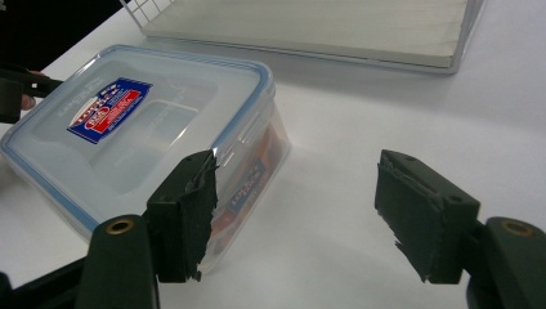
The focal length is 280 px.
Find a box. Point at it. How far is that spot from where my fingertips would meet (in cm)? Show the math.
Where the fingertips would meet: pixel (294, 175), depth ≈ 11.2 cm
Box: pixel (151, 106), depth ≈ 17.5 cm
Forward = object depth − fingertip depth = 17.5 − 11.2 = 6.3 cm
Right of the fingertips ≈ -8.5 cm
Down from the fingertips ≈ -3.9 cm
Straight-line distance = √(forward² + right² + down²) = √(6.3² + (-8.5)² + (-3.9)²) = 11.3 cm
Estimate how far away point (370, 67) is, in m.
0.228
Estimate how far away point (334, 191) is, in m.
0.180
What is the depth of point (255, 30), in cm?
30.0
